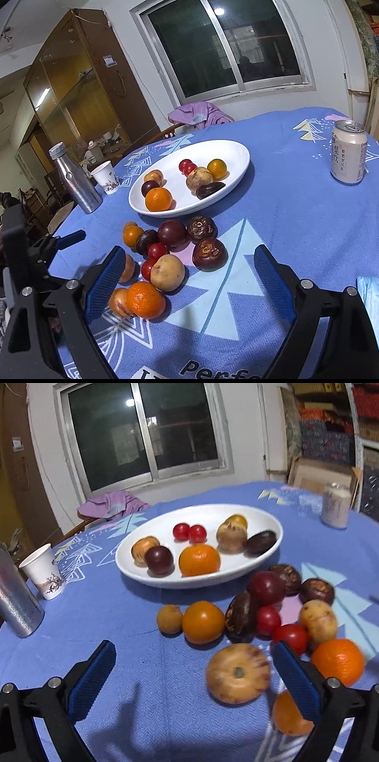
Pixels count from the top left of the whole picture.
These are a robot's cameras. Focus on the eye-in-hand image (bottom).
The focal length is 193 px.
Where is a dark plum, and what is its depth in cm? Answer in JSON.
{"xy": [160, 559], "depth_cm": 23.4}
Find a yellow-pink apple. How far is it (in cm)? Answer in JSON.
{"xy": [238, 674], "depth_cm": 11.7}
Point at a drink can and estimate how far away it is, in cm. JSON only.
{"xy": [335, 505], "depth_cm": 27.5}
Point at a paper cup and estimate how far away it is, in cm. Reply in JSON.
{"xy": [42, 570], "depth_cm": 24.8}
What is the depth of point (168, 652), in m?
0.17
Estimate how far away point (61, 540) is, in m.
0.85
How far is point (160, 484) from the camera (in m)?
1.22
